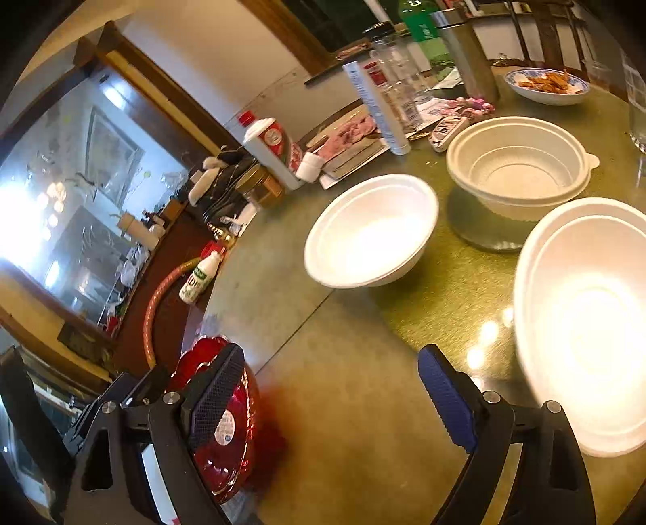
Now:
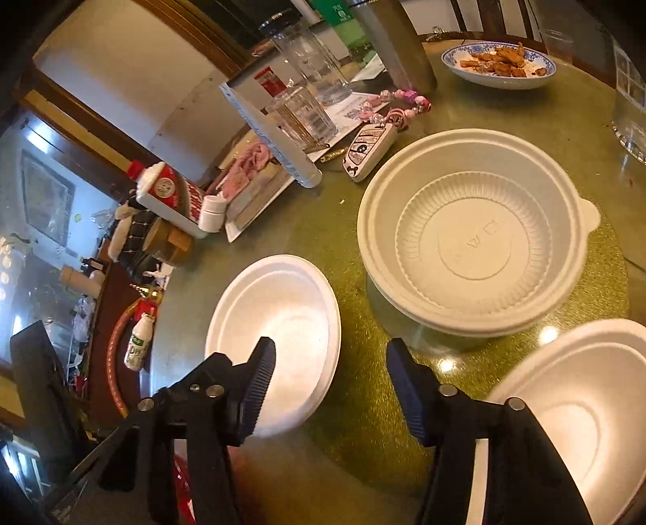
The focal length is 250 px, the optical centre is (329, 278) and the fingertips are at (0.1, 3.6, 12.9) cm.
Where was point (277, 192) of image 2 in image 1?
[373, 156]
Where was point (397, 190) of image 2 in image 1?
[472, 148]
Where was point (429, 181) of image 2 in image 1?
[493, 148]
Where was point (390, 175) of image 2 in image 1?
[468, 136]
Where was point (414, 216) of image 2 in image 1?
[483, 167]
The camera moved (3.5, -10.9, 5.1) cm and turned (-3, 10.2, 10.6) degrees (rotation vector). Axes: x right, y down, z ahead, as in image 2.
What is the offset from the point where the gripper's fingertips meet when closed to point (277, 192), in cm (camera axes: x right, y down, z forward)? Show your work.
Same point in image 1: (373, 156)
Lens distortion: too large to triangulate
Depth ≈ 31.4 cm
Right of the camera ≈ -7.0 cm
Down from the camera ≈ -11.4 cm
From the fingertips = (right, down, depth) - fingertips = (-7.0, -11.4, 31.4) - (0.1, 3.6, 12.9) = (-7.1, -15.0, 18.5) cm
Is that point where the fingertips would close? no
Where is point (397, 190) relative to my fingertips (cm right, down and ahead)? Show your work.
Same point in image 1: (472, 148)
Lens distortion: too large to triangulate
Depth ≈ 17.1 cm
Right of the camera ≈ 5.0 cm
Down from the camera ≈ -6.4 cm
From the fingertips = (right, down, depth) - fingertips = (5.0, -6.4, 17.1) - (0.1, 3.6, 12.9) = (4.9, -10.0, 4.2) cm
Is that point where the fingertips would close? no
